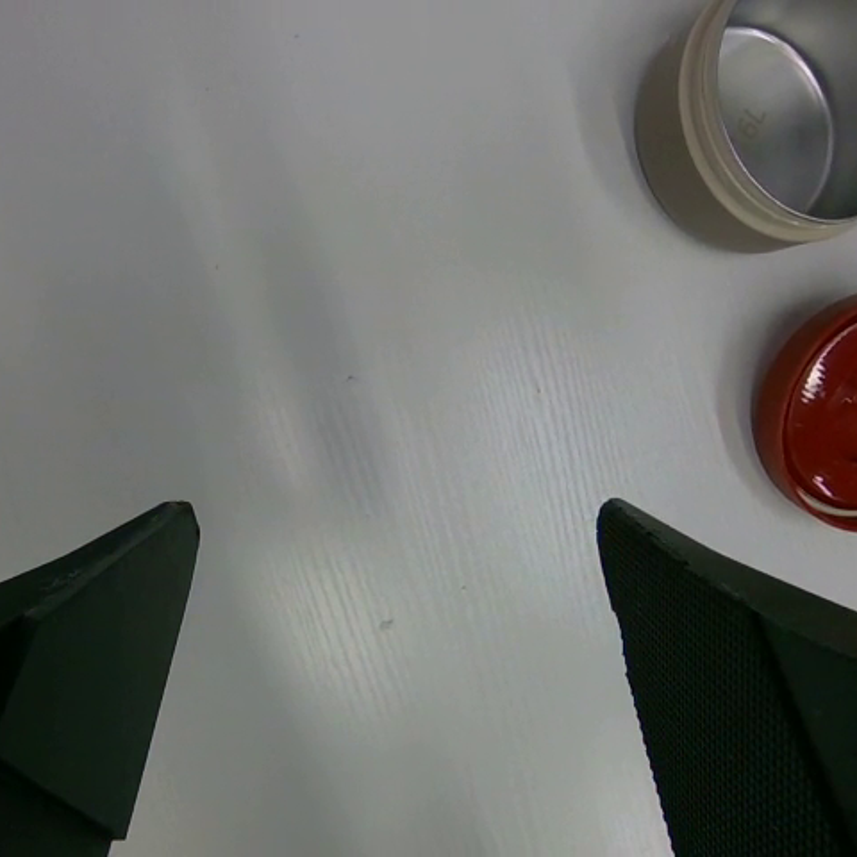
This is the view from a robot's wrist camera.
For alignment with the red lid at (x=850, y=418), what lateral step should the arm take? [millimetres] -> Right 222 millimetres
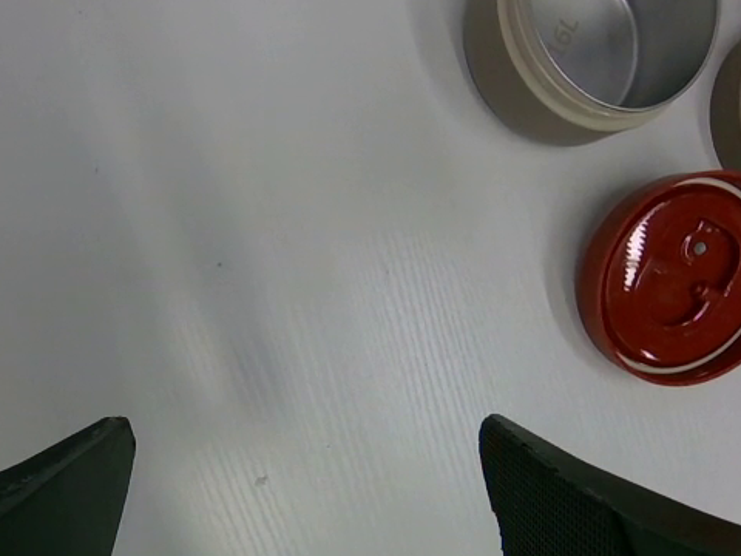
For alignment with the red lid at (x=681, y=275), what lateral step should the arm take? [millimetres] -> Right 212 millimetres
